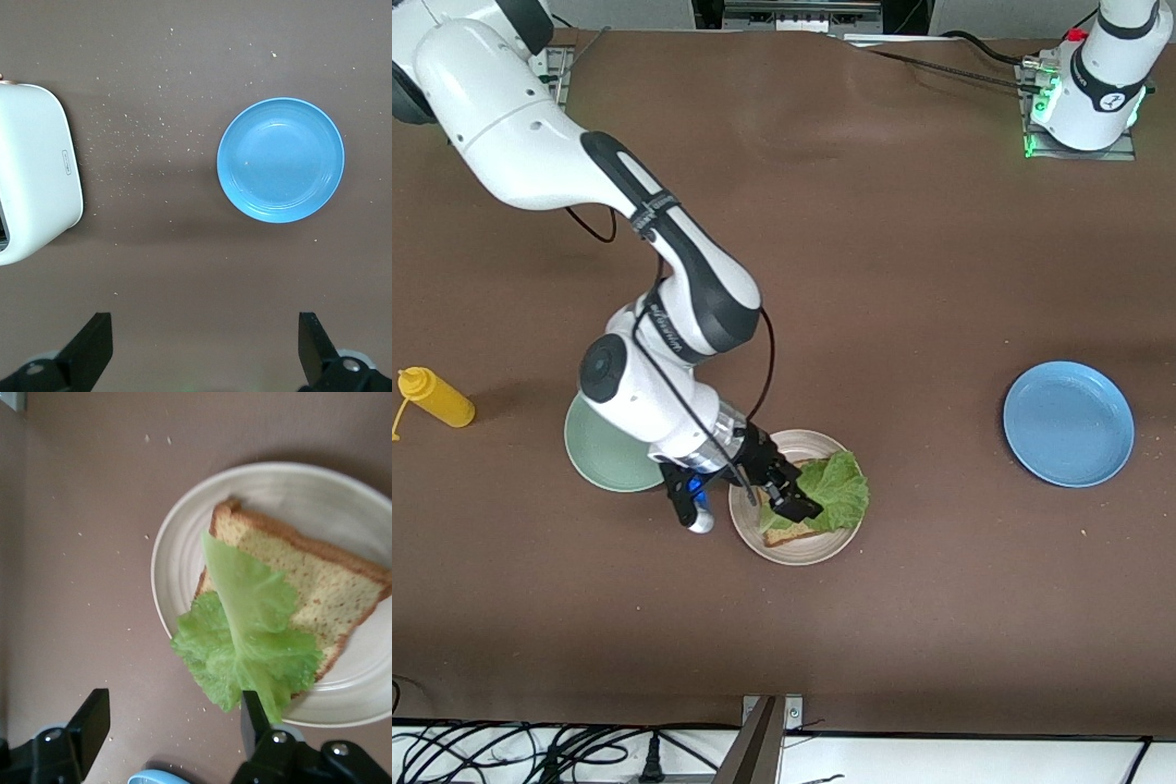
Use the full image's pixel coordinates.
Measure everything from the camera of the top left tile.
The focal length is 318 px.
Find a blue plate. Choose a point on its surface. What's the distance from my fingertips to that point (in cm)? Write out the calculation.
Where the fingertips would meet: pixel (206, 319), depth ≈ 16.4 cm
Blue plate: pixel (281, 159), depth ≈ 50.7 cm
Forward = object depth - fingertip depth = 50.7 - 16.4 = 34.3 cm
Right of the fingertips ≈ 9.8 cm
Down from the fingertips ≈ -12.7 cm
Total distance = √(forward² + right² + down²) = √(34.3² + 9.8² + (-12.7)²) = 37.9 cm
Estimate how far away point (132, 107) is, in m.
0.493
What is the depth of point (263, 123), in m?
0.489
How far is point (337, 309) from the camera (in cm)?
59.7
